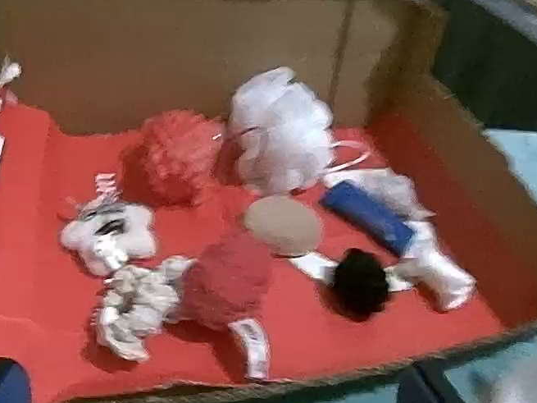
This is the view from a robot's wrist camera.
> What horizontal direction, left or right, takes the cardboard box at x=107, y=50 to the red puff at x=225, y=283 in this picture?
right
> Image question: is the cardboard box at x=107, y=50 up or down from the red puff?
up
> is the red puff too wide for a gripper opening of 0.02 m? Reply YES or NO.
YES
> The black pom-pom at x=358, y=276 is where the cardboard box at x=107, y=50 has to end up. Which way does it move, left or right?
right
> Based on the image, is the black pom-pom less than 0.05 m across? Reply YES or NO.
YES
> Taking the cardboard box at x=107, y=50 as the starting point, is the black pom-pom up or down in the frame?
down
